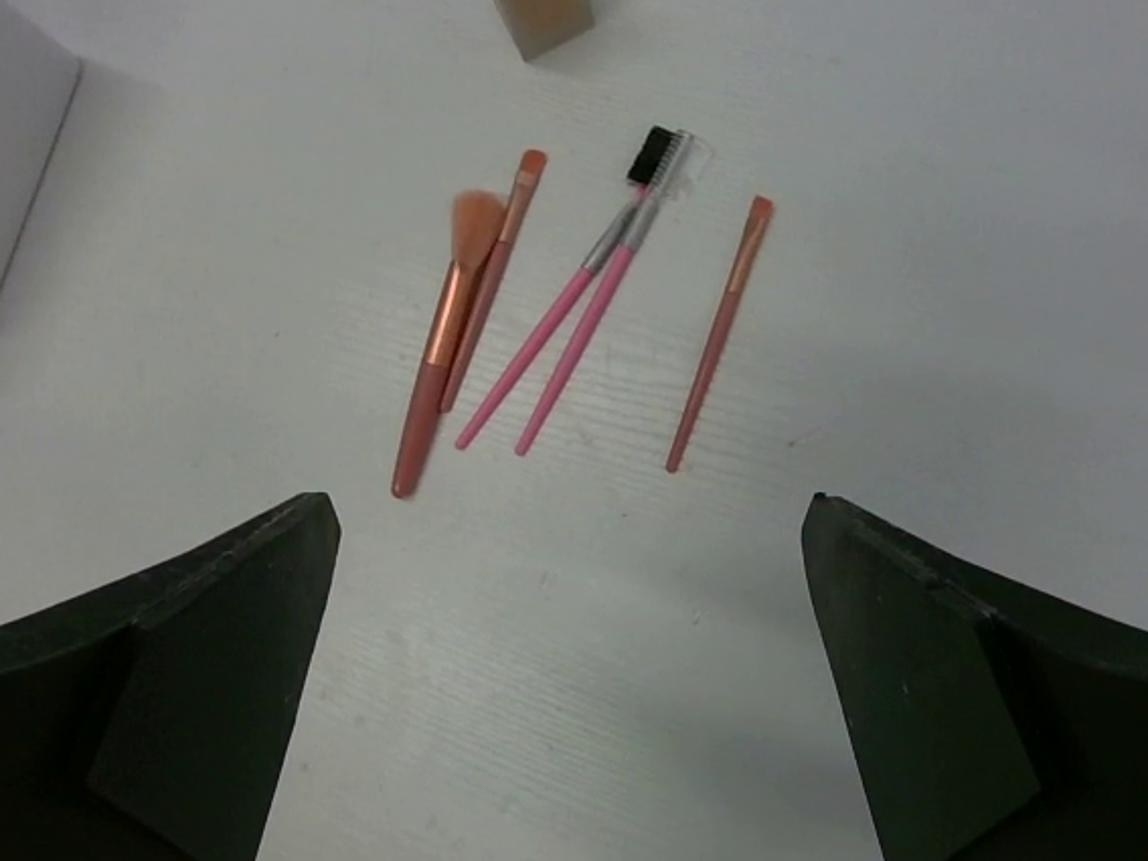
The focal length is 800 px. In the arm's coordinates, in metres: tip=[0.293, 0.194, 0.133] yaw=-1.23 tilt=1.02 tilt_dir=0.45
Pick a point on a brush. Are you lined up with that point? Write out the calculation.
Brush: pixel (478, 211)
Going straight down, the gripper lands at: (633, 517)
Error right in the image ≈ -0.055 m
Error up in the image ≈ 0.112 m
Image right, in the arm's axes = (cos(yaw), sin(yaw)) = (cos(-1.23), sin(-1.23)) = (0.334, -0.942)
Image up, in the arm's axes = (-sin(yaw), cos(yaw)) = (0.942, 0.334)
Move = error right × image right + error up × image up = -0.055 × (0.334, -0.942) + 0.112 × (0.942, 0.334) = (0.087, 0.089) m
Goal = tip + move = (0.293, 0.194) + (0.087, 0.089) = (0.380, 0.283) m
Length of the move = √(0.087² + 0.089²) = 0.124 m
Lined up (within 0.02 m)? 0.124 ≥ 0.02, so no
